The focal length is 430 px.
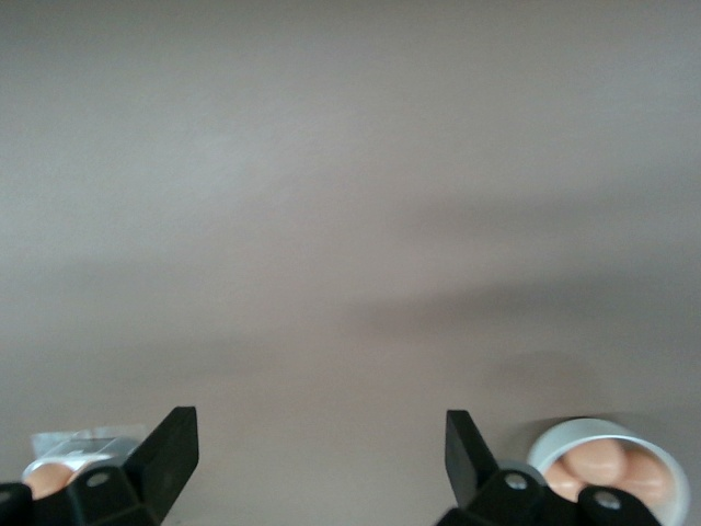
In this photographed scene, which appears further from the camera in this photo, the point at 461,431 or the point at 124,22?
the point at 124,22

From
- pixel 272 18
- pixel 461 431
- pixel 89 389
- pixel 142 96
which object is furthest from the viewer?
pixel 89 389

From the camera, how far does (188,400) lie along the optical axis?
41.8cm

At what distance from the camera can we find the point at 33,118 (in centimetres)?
37.5

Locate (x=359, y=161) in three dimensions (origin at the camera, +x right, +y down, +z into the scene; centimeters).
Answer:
(0.5, -8.6, 35.5)

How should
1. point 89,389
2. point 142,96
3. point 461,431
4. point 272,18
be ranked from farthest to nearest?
point 89,389 → point 142,96 → point 272,18 → point 461,431

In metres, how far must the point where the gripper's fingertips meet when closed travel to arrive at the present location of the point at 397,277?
0.219

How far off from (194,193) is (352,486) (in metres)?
0.319

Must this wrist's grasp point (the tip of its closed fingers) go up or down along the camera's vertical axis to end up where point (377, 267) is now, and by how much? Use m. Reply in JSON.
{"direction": "up", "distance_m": 0.057}

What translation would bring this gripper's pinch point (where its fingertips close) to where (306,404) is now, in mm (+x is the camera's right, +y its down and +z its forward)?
(-34, 75, 243)

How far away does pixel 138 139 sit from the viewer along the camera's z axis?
0.369 metres

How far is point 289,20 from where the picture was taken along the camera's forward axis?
0.338 meters

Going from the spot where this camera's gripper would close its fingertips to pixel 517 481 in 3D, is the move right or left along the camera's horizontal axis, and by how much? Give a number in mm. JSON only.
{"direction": "right", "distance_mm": 51}

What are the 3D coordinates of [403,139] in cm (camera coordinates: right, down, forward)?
(4.1, -10.3, 34.8)

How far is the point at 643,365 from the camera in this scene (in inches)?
14.42

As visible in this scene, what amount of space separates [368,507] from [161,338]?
265mm

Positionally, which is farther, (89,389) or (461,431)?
(89,389)

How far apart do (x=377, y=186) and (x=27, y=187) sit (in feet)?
1.060

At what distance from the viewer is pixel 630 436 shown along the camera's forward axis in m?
0.339

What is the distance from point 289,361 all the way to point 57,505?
11.73 inches

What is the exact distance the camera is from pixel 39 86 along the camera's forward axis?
14.50 inches

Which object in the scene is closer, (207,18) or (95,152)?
(207,18)

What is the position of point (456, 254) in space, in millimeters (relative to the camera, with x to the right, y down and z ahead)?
(88, -8, 363)

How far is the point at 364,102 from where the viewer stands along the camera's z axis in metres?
0.345

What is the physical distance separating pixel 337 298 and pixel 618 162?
25.6cm

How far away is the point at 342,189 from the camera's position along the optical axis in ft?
1.184

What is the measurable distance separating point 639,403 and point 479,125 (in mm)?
283
